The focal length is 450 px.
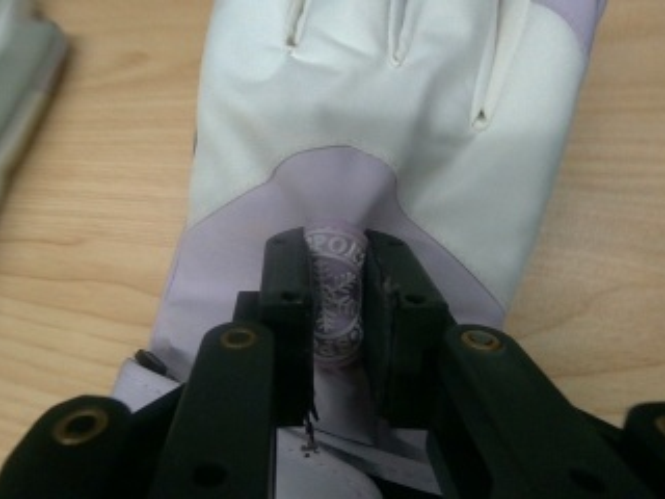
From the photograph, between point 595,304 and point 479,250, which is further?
point 595,304

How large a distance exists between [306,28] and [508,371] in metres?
0.095

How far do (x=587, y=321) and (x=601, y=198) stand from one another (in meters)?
0.043

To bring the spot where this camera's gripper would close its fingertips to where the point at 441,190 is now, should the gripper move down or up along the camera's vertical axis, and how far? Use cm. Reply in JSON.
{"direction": "up", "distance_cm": 2.1}

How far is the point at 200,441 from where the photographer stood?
4.9cm

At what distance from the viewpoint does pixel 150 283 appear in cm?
16.6

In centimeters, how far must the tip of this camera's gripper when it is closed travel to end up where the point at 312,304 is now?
3.6

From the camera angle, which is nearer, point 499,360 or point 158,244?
point 499,360

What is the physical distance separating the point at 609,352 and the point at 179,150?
0.170 m

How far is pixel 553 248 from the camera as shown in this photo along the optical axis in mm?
157

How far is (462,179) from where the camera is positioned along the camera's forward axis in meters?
0.115

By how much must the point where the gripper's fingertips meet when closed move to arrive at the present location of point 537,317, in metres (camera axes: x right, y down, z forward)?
(0.067, 0.015, 0.037)

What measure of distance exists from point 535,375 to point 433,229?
5.9 cm

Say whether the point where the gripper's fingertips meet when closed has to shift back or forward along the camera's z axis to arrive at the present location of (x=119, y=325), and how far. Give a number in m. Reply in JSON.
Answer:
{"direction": "forward", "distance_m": 0.049}

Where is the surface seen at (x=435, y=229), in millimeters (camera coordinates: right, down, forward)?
(26, -5, 118)

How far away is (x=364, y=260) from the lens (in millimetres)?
99

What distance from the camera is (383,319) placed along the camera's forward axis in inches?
3.16

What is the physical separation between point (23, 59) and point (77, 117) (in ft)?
0.106

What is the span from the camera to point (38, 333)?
163 millimetres

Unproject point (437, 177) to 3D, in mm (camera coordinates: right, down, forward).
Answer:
(26, -18, 116)

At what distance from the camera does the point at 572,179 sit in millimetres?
164

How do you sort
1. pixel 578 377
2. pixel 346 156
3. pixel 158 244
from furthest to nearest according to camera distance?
pixel 158 244 > pixel 578 377 > pixel 346 156

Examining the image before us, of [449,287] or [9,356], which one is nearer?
[449,287]

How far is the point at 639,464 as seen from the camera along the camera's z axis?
2.18 inches

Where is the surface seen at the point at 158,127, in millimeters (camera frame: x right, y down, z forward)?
(-76, -53, 191)

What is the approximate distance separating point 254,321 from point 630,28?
0.623ft

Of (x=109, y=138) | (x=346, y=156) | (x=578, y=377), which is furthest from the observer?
(x=109, y=138)
